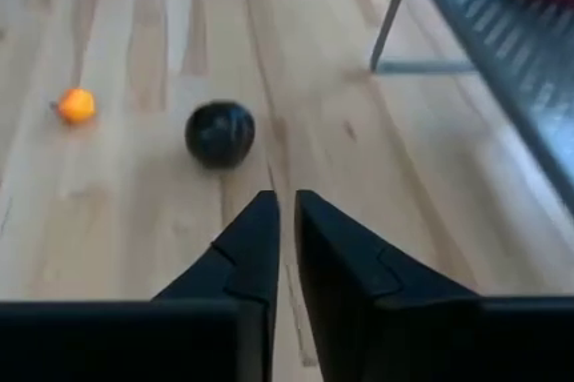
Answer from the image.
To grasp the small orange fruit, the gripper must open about three centimetres.
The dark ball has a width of six centimetres.
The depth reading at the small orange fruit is thirty-nine centimetres.
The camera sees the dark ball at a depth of thirty-four centimetres.
